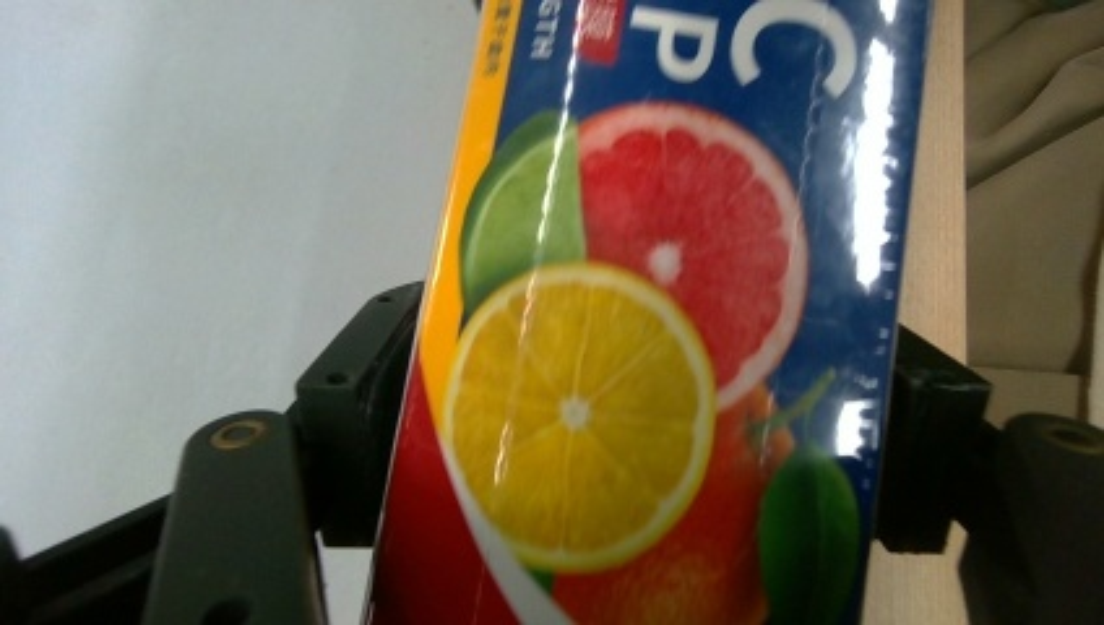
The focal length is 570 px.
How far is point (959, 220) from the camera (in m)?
0.178
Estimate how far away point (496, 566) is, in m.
0.063
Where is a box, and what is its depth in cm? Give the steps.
Pixel: (652, 324)
Edge pixels: (429, 287), (892, 337)
Size in the image = sqrt((892 - 429)^2 + (337 - 287)^2) = 466 px
Physical size: about 5.4 cm
Depth = focal length * physical size / size in the image = 570 * 5.4 / 466 = 6.6 cm
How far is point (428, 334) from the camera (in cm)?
6.9
